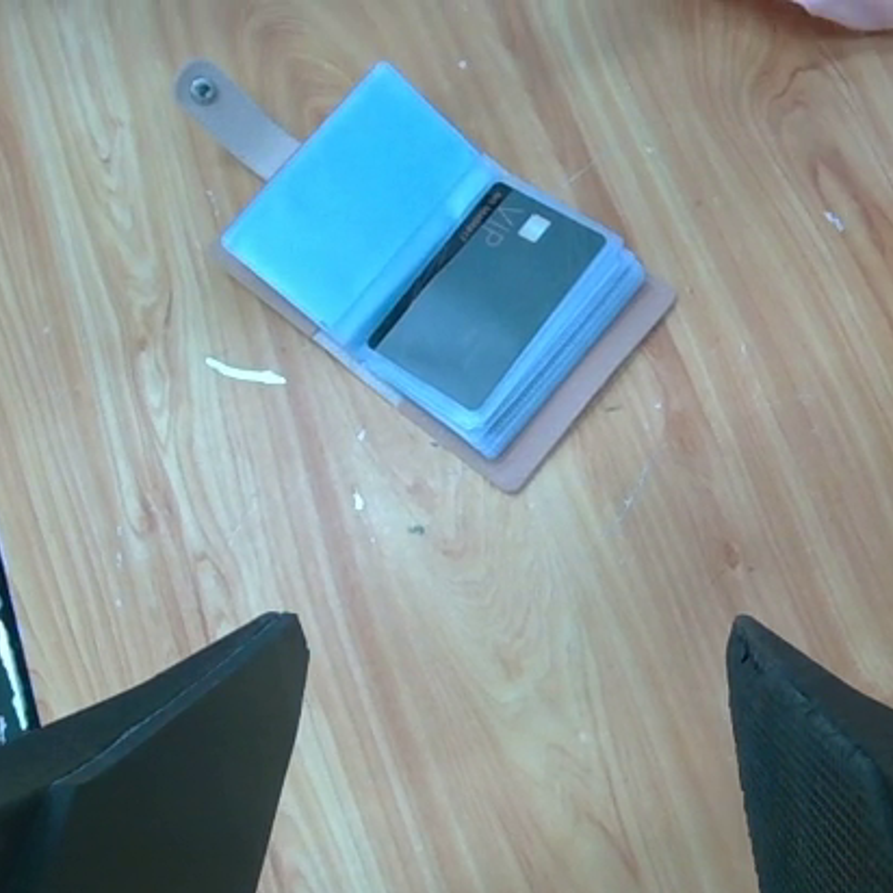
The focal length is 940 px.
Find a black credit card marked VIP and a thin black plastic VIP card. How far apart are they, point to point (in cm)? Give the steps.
Black credit card marked VIP: at (495, 196), depth ≈ 36.5 cm
Thin black plastic VIP card: at (508, 265), depth ≈ 35.4 cm
Difference in the image plane ≈ 3.1 cm
Depth difference = 36.5 - 35.4 = 1.1 cm
Straight-line distance = √(difference in the image plane² + depth difference²) = √(3.1² + 1.1²) = 3.3 cm
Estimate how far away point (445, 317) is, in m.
0.350
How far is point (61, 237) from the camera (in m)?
0.385
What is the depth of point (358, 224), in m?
0.356
